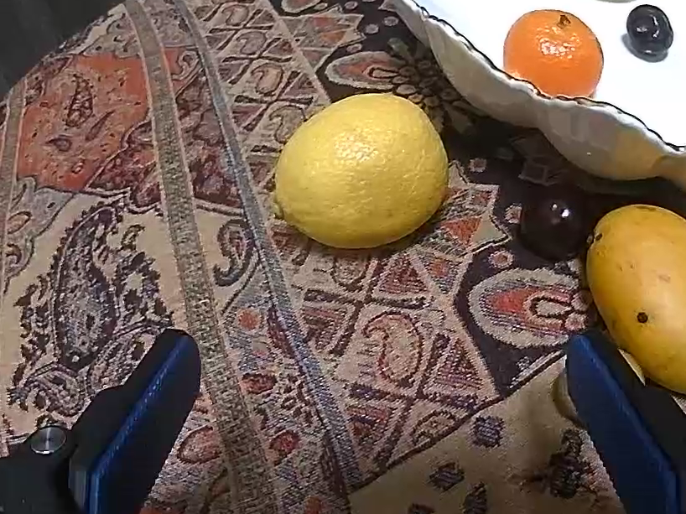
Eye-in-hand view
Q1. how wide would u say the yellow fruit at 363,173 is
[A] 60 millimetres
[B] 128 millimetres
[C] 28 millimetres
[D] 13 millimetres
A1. A

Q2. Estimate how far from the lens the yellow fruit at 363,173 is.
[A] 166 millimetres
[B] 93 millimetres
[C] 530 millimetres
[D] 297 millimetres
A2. A

